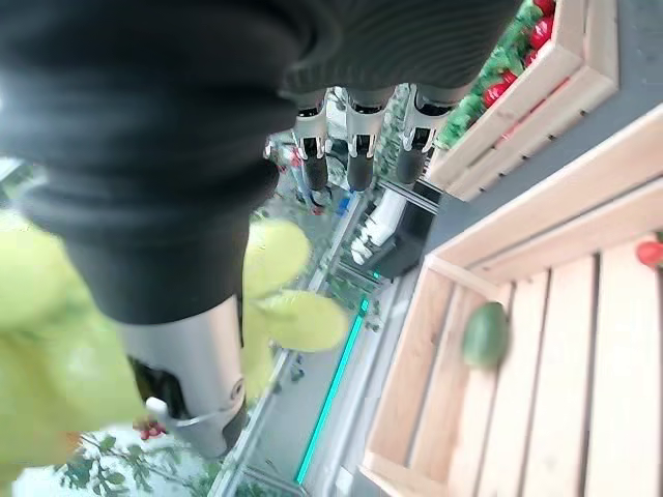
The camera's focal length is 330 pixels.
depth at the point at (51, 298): 9.0cm.
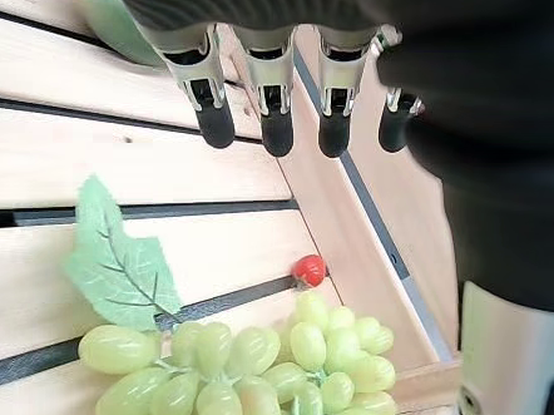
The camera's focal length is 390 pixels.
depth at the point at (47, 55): 28.8cm.
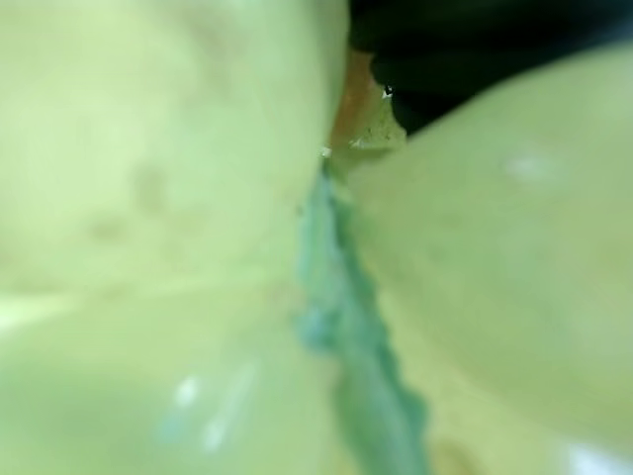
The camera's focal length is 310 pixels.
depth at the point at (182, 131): 7.6cm.
